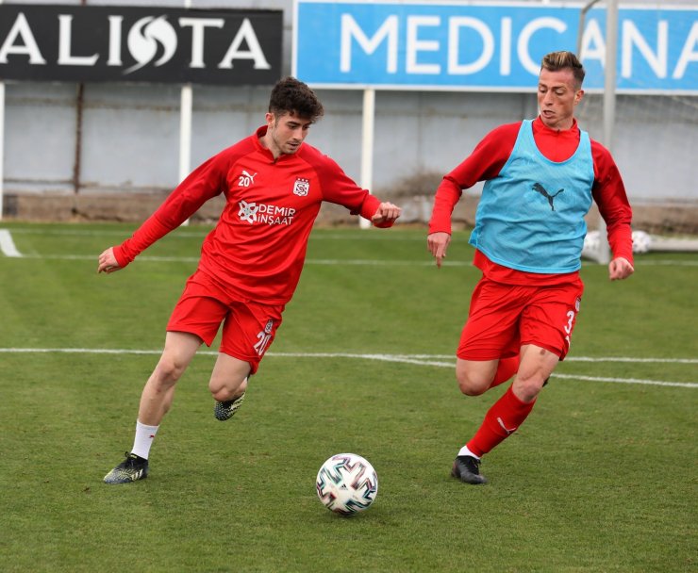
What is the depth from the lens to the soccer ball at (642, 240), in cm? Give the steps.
Edge pixels: (641, 230), (641, 253)
True size across the view ~ 30.7 cm
Apparent size = 253 - 230 = 23 px
Focal length ~ 2510 px
Distance from the camera = focal length * true size / apparent size = 2510 * 30.7 / 23 = 3350.3 cm
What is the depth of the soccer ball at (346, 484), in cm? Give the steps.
Edge pixels: (315, 484), (378, 484)
True size across the view ~ 27.3 cm
Apparent size = 378 - 315 = 63 px
Distance from the camera = focal length * true size / apparent size = 2510 * 27.3 / 63 = 1087.7 cm
